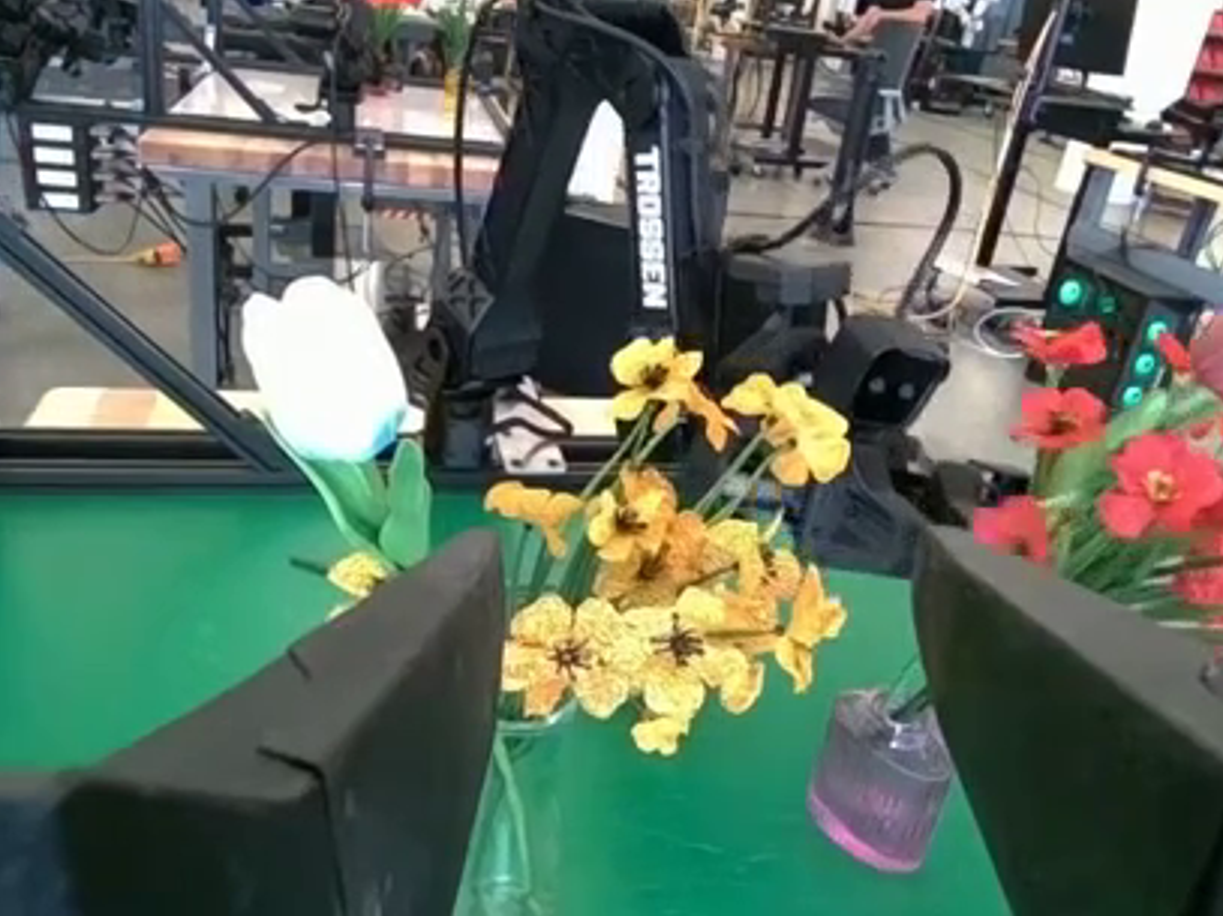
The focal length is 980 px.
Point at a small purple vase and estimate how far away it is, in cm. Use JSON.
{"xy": [884, 770], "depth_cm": 48.5}
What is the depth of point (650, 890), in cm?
48.0
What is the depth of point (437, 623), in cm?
7.9
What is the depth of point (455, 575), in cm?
8.9
